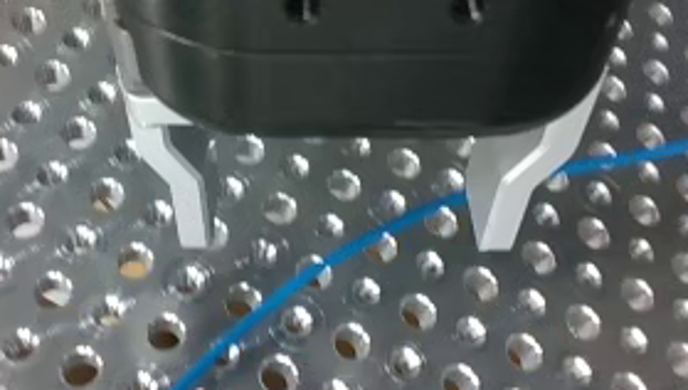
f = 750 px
point (388,257) depth:
197 mm.
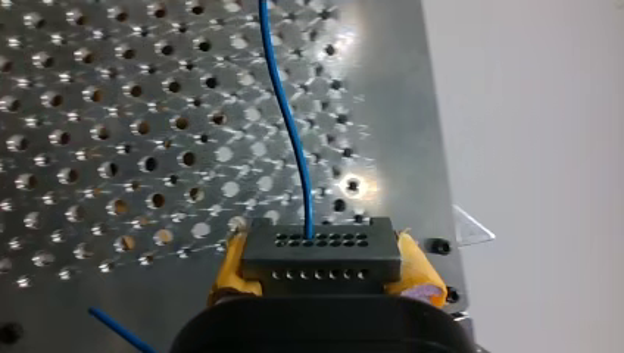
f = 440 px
point (64,116) depth:
230 mm.
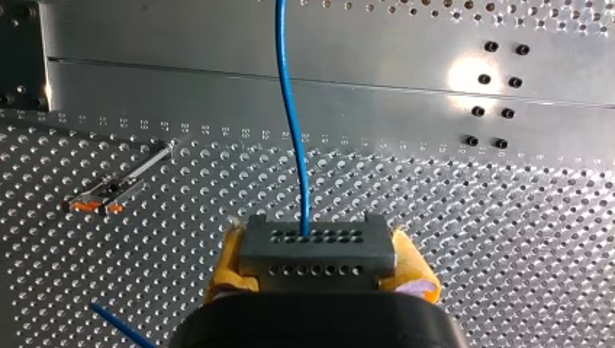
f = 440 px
point (54,67) depth:
416 mm.
